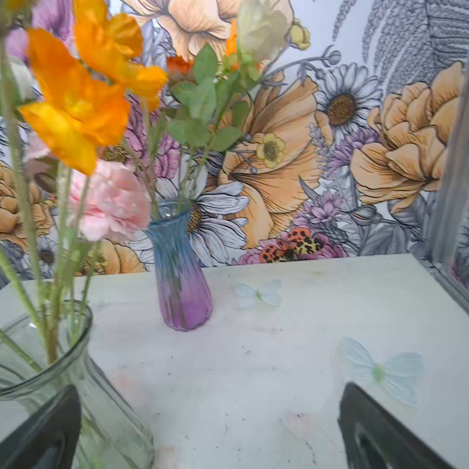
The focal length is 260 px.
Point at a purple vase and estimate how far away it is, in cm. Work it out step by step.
Position in the image: (184, 295)
Opposite edges: (155, 269), (198, 261)
Size in the image = sqrt((198 - 155)^2 + (269 - 261)^2) = 44 px
True size ≈ 7.9 cm
Distance = focal length * true size / size in the image = 260 * 7.9 / 44 = 46.7 cm
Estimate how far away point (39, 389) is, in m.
0.19
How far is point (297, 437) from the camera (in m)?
0.32
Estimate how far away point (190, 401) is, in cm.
38.0
